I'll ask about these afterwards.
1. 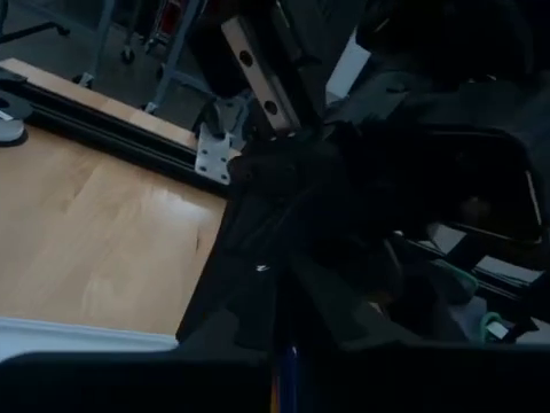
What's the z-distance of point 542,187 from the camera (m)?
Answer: 0.122
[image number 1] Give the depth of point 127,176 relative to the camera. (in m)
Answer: 0.430
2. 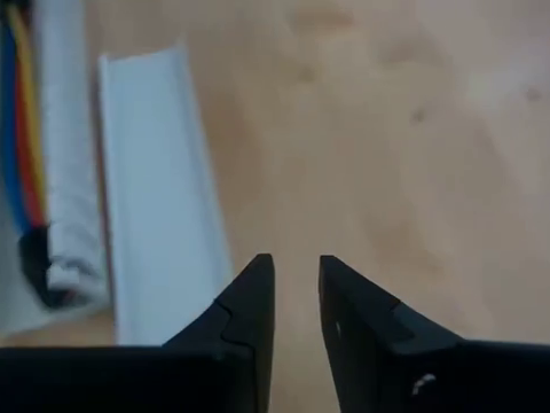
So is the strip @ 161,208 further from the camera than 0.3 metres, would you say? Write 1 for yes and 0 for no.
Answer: 0
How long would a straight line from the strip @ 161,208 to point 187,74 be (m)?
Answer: 0.092
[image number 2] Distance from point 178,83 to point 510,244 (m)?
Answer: 0.206
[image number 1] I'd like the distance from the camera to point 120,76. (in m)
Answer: 2.612
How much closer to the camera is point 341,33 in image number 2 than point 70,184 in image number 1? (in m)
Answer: 0.113
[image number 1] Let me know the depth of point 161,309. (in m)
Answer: 0.295
